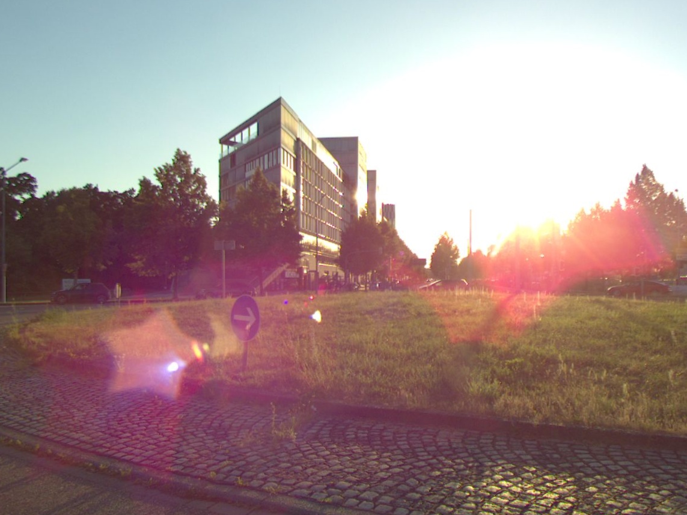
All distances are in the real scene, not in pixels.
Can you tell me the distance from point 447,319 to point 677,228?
64.2 metres

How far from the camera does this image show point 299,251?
2450 inches

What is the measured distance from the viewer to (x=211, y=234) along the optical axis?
53.0 metres

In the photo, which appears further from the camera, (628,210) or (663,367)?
(628,210)

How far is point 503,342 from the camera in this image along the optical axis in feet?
30.3

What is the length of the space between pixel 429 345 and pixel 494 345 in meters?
0.99

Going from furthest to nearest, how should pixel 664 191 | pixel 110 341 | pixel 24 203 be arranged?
1. pixel 24 203
2. pixel 664 191
3. pixel 110 341

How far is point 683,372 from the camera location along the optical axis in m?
6.85

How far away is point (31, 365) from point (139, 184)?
4899 centimetres

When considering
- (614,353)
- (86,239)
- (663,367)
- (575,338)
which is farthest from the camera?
(86,239)

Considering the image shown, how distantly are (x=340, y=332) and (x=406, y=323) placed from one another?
201cm

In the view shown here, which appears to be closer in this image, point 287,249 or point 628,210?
point 287,249

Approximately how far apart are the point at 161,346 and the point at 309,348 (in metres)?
2.63

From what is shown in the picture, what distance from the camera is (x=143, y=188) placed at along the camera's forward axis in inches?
2156

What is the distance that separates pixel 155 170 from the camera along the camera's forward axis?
55.2m

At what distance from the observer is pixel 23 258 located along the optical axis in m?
60.9

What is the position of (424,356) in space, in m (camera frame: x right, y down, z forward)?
(1.14, 1.34, 8.36)

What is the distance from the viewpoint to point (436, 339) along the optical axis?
31.0 feet

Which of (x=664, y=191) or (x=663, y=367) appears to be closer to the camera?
(x=663, y=367)

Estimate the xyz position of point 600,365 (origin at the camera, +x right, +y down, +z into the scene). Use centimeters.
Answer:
(326, 134, 750)

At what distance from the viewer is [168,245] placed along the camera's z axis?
5205cm

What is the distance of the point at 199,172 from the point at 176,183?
12.1 feet

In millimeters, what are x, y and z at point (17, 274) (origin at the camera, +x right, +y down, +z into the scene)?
(-32593, 1726, 61191)
